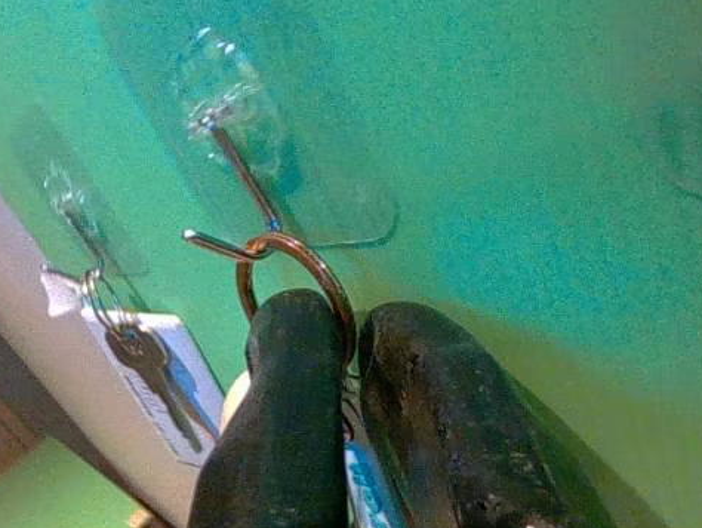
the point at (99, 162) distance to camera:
15.6 centimetres
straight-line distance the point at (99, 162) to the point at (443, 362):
11.5 centimetres
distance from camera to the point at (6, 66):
16.1 centimetres
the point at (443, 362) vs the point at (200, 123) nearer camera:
The point at (443, 362)
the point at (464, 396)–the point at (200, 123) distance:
7.1 centimetres
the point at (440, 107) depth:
7.8 centimetres
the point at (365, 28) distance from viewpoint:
7.8 centimetres
